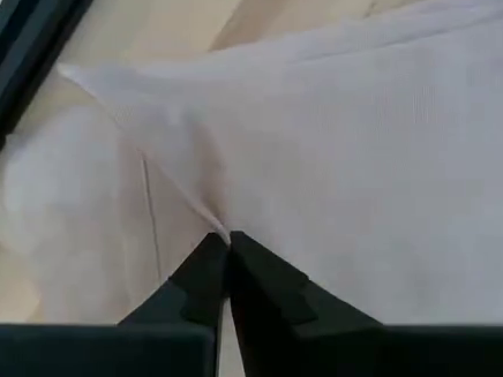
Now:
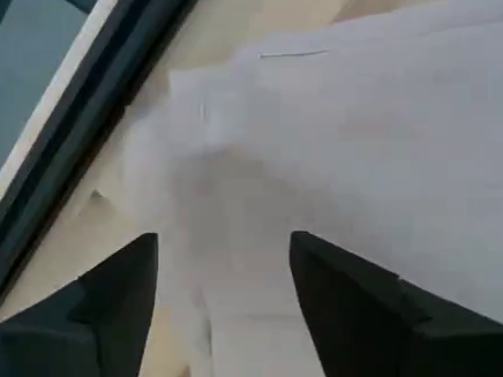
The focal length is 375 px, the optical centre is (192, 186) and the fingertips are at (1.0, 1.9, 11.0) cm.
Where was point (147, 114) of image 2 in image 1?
[40, 130]
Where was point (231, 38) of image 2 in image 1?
[120, 53]
